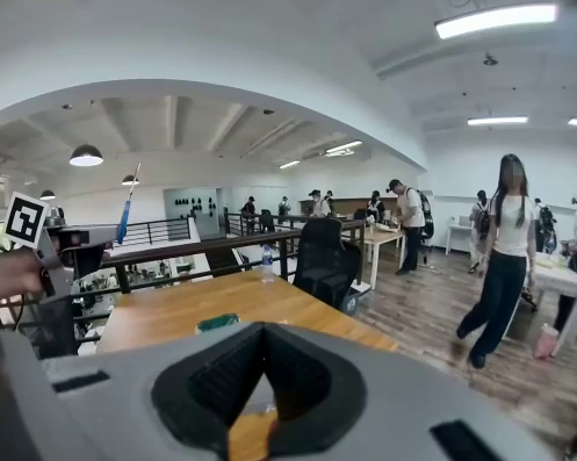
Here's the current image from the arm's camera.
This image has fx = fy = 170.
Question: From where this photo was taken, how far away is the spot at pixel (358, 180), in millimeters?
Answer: About 5518 mm.

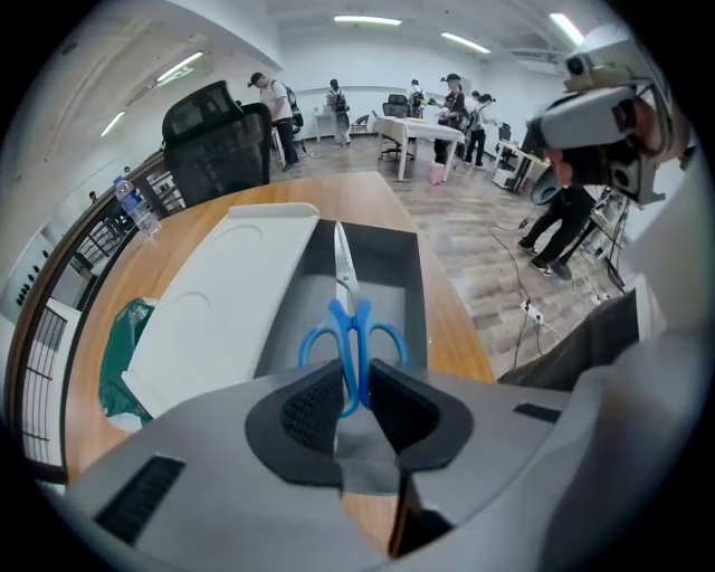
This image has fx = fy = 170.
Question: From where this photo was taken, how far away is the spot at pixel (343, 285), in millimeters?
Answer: About 127 mm.

